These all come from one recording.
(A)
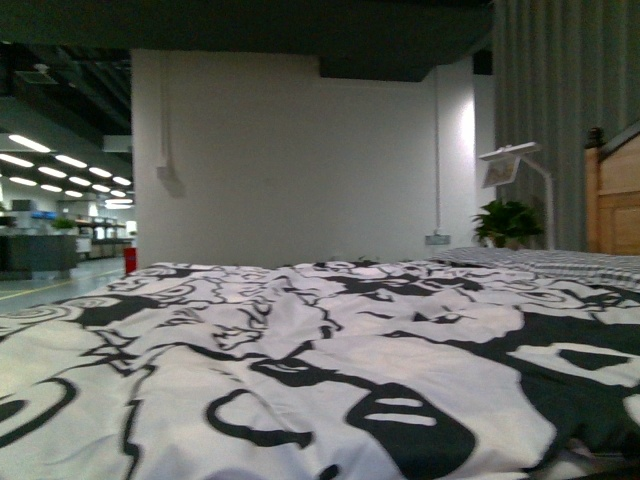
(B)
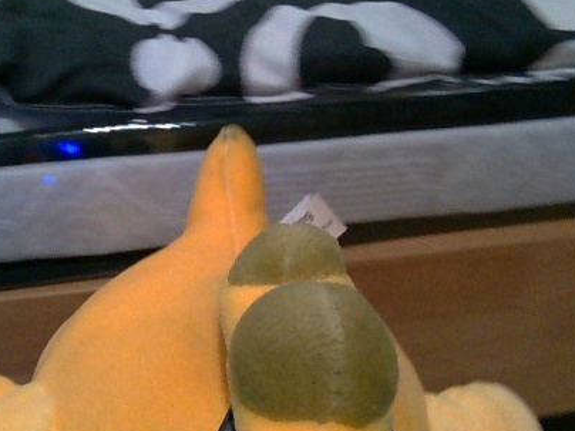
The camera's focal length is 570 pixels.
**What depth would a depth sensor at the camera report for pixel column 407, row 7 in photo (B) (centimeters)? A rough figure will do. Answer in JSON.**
{"result_cm": 36}

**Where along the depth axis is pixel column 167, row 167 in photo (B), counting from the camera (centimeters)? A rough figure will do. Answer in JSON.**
{"result_cm": 26}

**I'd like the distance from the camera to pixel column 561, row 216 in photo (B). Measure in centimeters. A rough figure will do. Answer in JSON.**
{"result_cm": 35}

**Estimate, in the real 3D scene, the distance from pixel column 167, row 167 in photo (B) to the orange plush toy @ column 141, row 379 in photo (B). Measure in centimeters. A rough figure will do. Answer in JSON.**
{"result_cm": 16}

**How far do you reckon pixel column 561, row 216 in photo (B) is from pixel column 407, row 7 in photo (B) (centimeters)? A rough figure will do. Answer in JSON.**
{"result_cm": 16}

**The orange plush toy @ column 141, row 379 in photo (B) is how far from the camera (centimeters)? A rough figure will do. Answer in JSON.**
{"result_cm": 12}

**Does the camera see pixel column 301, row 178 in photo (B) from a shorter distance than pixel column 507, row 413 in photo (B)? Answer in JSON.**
{"result": false}

